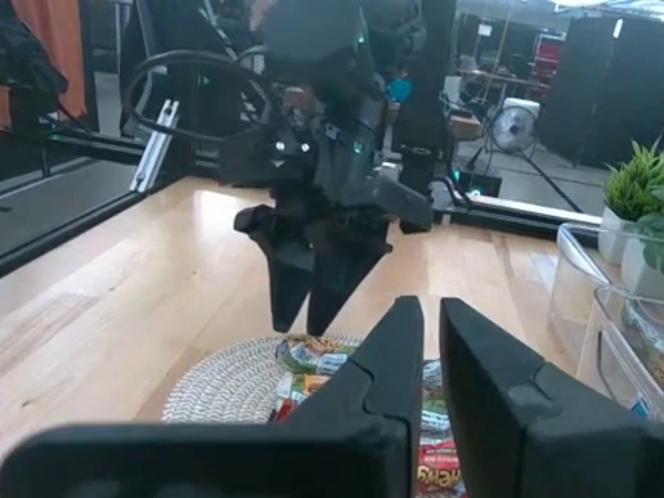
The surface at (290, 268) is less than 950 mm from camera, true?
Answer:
Yes.
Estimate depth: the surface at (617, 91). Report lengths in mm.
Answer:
~3695 mm.
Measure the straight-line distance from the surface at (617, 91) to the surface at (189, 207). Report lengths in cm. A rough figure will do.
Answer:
~407 cm.
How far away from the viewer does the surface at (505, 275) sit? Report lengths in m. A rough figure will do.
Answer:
~0.59 m.
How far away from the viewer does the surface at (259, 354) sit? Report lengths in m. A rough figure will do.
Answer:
~0.39 m.
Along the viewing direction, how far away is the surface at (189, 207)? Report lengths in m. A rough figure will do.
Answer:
~0.67 m.
